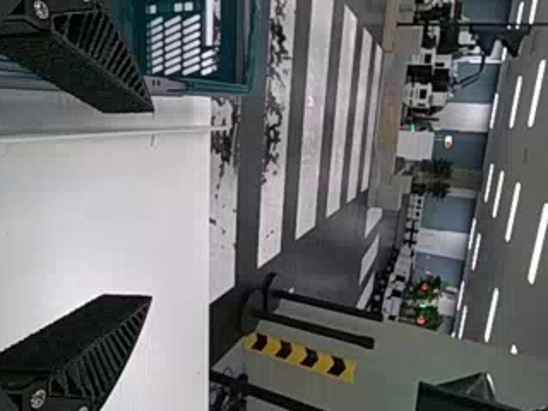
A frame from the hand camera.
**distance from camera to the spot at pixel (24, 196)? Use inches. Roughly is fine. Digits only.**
15

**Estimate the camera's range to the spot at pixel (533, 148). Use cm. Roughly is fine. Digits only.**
673

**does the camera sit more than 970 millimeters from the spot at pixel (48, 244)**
No.

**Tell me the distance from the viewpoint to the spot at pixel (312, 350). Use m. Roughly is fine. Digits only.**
2.52

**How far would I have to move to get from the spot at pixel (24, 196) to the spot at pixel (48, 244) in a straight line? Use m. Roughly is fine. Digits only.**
0.06

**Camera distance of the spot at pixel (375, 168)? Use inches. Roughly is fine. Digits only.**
258

